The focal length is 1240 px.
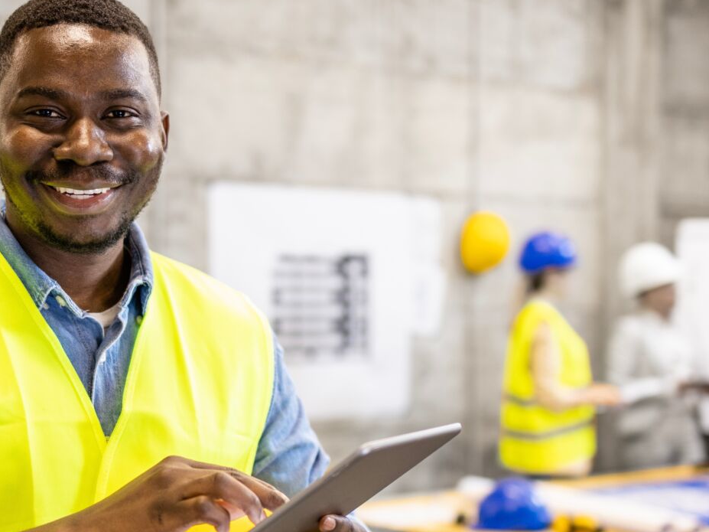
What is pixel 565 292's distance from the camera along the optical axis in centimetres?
654

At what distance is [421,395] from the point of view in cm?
600

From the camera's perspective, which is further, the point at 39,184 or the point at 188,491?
the point at 39,184

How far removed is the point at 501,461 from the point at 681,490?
0.92 meters

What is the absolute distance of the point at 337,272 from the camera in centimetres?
566

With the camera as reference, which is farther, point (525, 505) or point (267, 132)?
point (267, 132)

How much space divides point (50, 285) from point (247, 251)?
3.99 meters

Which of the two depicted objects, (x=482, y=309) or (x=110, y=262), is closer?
(x=110, y=262)

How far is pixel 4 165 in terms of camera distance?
1.35m

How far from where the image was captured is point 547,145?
6.52 meters

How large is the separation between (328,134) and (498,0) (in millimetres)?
1308

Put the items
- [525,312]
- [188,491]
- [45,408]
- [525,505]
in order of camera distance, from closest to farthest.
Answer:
[188,491], [45,408], [525,505], [525,312]

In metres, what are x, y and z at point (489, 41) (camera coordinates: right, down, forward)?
(0.68, -1.13, 6.31)

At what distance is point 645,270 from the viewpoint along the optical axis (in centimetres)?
580

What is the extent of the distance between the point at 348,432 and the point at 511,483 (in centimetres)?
155

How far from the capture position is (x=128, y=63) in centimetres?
135

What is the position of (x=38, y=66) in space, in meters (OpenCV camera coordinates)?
(-0.33, -0.21, 1.33)

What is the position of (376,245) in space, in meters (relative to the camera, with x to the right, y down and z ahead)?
(0.10, -0.09, 5.80)

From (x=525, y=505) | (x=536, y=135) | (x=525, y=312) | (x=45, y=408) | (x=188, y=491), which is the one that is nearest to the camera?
(x=188, y=491)

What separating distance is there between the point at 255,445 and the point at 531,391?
13.1 ft

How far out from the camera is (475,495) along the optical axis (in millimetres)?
4483

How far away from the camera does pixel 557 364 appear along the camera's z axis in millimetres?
5221

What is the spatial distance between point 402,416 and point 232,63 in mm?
1834
